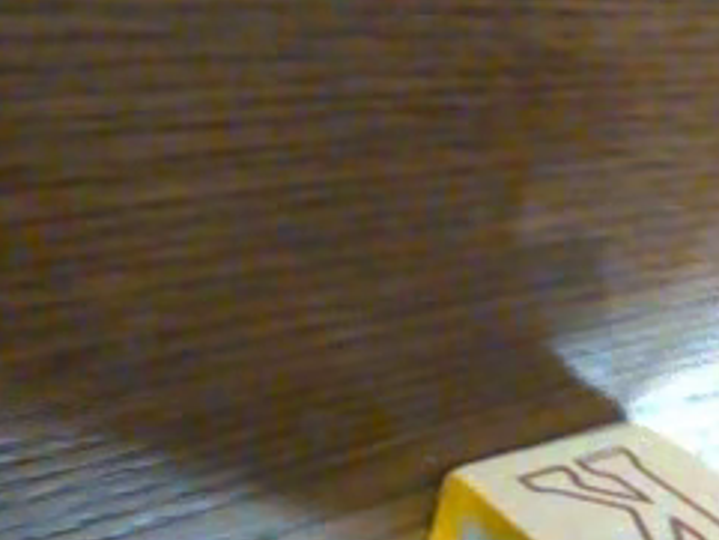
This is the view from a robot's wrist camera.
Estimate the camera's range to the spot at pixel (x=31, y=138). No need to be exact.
7 cm

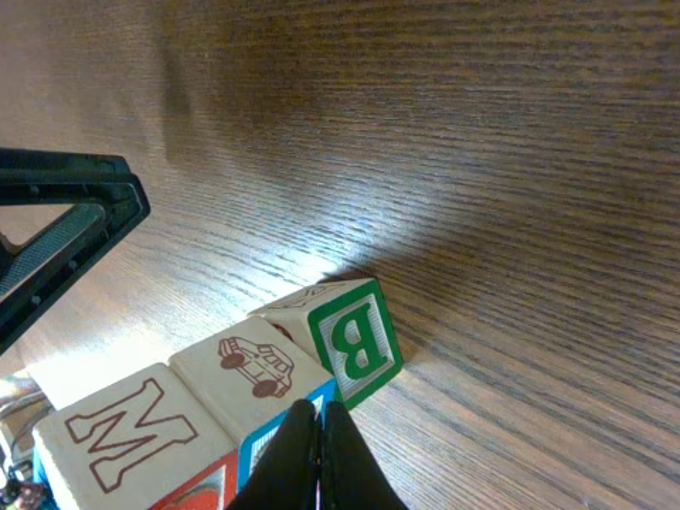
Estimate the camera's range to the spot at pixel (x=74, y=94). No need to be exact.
26 cm

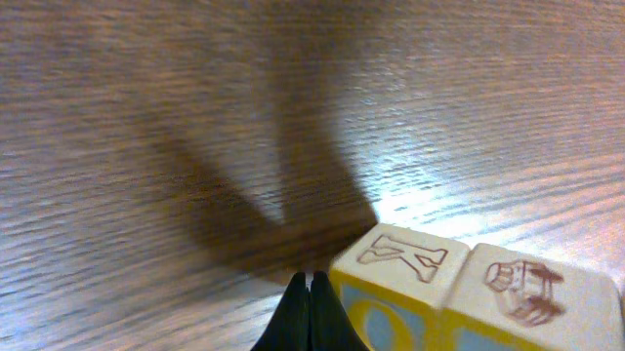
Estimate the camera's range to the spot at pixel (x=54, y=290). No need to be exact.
7 cm

